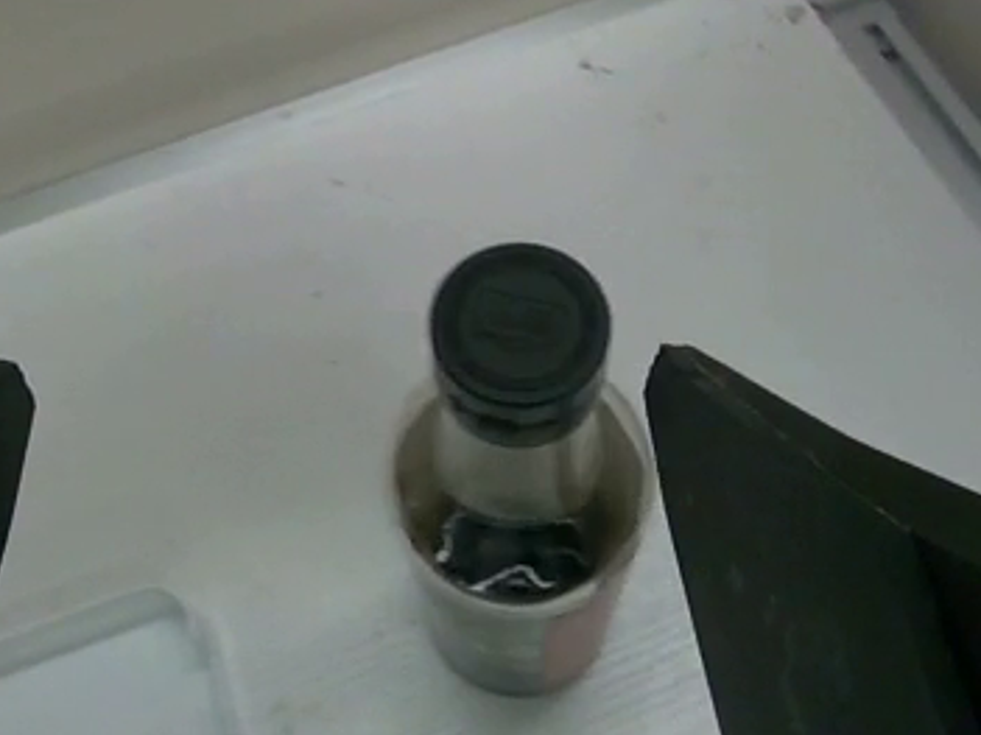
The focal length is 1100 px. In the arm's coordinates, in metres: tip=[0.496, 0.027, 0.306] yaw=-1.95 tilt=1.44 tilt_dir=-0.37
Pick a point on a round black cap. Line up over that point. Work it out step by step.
Round black cap: pixel (518, 322)
Where the gripper would land: (462, 716)
Offset right in the image ~ 0.026 m
Offset up in the image ~ 0.020 m
Image right, in the arm's axes = (cos(yaw), sin(yaw)) = (cos(-1.95), sin(-1.95)) = (-0.370, -0.929)
Image up, in the arm's axes = (-sin(yaw), cos(yaw)) = (0.929, -0.370)
Move = offset right * image right + offset up * image up = 0.026 * (-0.370, -0.929) + 0.020 * (0.929, -0.370) = (0.009, -0.032) m
New position = tip + move = (0.496, 0.027) + (0.009, -0.032) = (0.505, -0.005) m
Length of the move = sqrt(0.009**2 + (-0.032)**2) = 0.033 m
Lined up before moving (within 0.02 m)? 0.033 >= 0.02, so no
